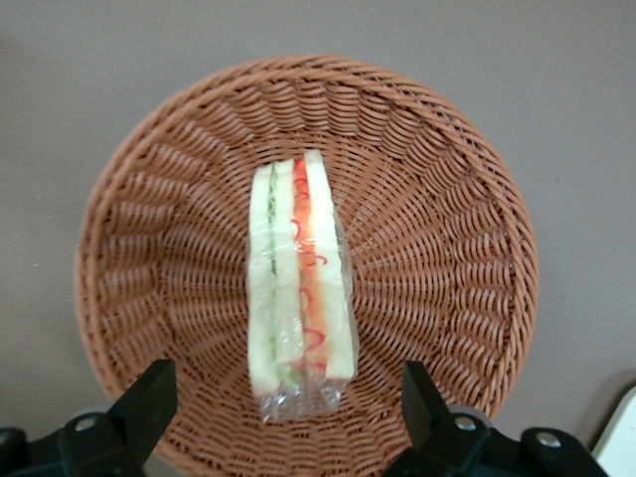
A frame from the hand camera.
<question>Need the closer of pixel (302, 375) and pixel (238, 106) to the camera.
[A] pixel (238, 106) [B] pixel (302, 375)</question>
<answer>B</answer>
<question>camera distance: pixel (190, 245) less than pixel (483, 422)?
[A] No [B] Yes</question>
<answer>A</answer>
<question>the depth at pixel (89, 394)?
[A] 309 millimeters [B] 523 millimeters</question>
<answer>A</answer>
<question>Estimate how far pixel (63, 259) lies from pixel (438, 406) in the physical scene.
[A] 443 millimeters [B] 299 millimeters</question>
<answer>B</answer>
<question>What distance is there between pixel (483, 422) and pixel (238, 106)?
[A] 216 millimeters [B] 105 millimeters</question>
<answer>A</answer>
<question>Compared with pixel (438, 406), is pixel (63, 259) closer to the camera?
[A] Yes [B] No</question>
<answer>B</answer>
